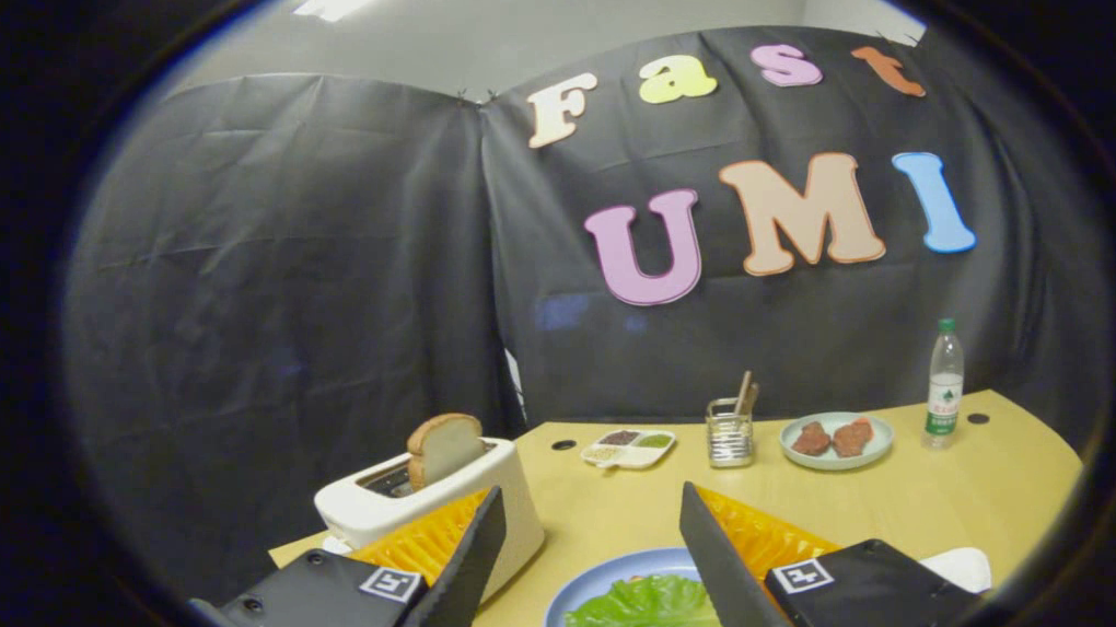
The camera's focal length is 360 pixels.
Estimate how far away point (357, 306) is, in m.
0.719
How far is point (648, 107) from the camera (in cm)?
82.1
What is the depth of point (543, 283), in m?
1.030
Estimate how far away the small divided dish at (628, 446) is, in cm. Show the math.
Physical size ≈ 16.7 cm
Opposite edges: (583, 448), (669, 448)
Size in pixels = 669 − 583 = 86 px
Distance from the camera = focal length × physical size ÷ size in pixels = 360 × 16.7 ÷ 86 = 69.9 cm
